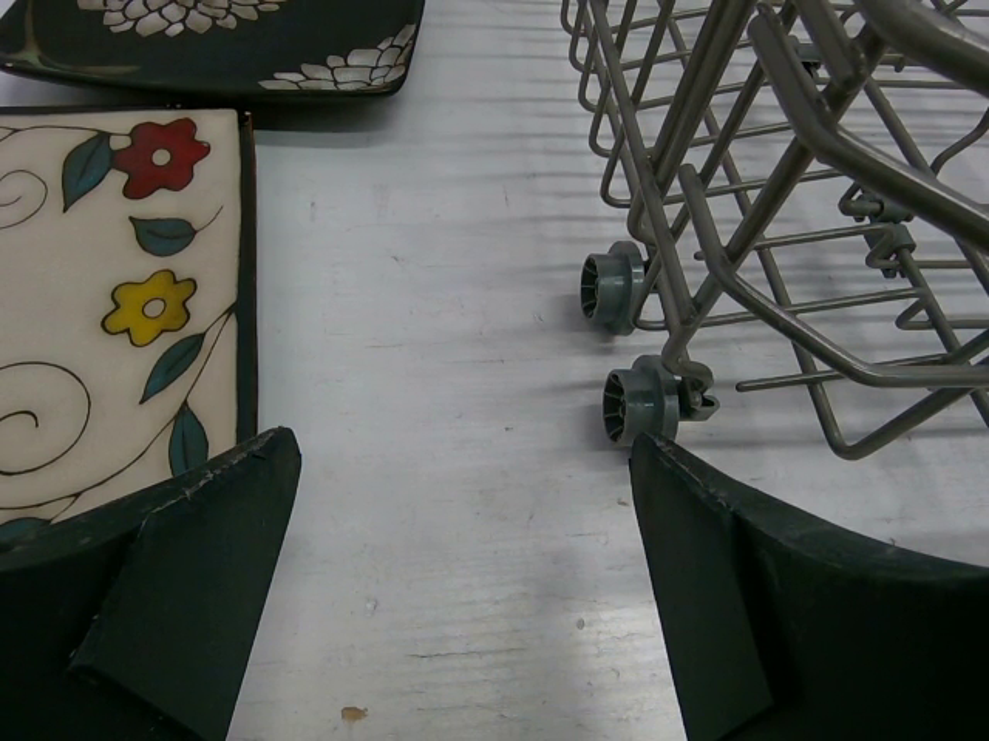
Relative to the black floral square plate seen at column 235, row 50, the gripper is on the right.
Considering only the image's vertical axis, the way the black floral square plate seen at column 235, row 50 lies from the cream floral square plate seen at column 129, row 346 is up.
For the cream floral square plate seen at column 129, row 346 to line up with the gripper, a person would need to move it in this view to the right.
